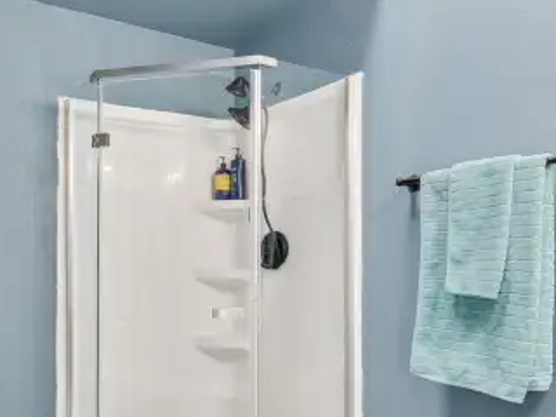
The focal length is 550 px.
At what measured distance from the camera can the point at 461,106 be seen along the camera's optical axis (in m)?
1.79

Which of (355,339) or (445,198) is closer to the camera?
(445,198)

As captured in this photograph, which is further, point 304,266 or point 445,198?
point 304,266

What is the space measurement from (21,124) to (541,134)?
1897 millimetres

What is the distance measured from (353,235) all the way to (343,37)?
780 mm

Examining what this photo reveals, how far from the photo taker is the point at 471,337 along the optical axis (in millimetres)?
1557

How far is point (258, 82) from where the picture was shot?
209 cm

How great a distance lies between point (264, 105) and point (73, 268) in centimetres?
105

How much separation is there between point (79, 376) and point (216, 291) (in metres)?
0.71

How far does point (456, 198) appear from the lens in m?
1.61

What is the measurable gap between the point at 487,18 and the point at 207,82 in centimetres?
105

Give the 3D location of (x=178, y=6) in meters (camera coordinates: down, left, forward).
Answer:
(-0.87, 0.44, 2.43)

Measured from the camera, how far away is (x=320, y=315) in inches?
88.3

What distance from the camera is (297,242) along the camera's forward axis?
2.36 m

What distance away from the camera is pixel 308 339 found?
228 centimetres

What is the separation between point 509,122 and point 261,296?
3.38 feet

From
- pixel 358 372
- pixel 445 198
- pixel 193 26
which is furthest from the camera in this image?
pixel 193 26

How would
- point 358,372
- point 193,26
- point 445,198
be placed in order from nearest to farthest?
1. point 445,198
2. point 358,372
3. point 193,26

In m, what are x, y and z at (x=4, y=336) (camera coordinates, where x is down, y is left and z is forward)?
(0.52, 1.13, 2.11)

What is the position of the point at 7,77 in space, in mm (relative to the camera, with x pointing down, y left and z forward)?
(-539, 1119, 2217)

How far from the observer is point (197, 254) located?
8.35ft

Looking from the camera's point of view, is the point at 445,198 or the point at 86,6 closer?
the point at 445,198

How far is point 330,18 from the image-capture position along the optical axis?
7.57 ft
